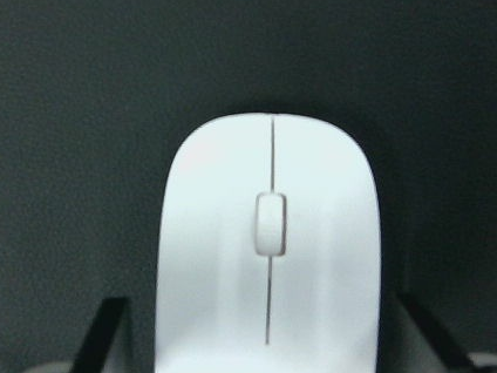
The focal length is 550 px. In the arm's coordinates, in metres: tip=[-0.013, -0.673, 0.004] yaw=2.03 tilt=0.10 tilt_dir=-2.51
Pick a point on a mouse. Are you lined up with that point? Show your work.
Mouse: pixel (269, 279)
Spot straight below the gripper: (258, 317)
Error right in the image ≈ 0.003 m
Error up in the image ≈ 0.017 m
Image right, in the arm's axes = (cos(yaw), sin(yaw)) = (cos(2.03), sin(2.03)) = (-0.443, 0.896)
Image up, in the arm's axes = (-sin(yaw), cos(yaw)) = (-0.896, -0.443)
Move = error right × image right + error up × image up = 0.003 × (-0.443, 0.896) + 0.017 × (-0.896, -0.443) = (-0.017, -0.005) m
Target = tip + move = (-0.013, -0.673) + (-0.017, -0.005) = (-0.030, -0.678) m
Length of the move = √((-0.017)² + (-0.005)²) = 0.018 m
Lined up (within 0.02 m)? 0.018 < 0.02, so yes
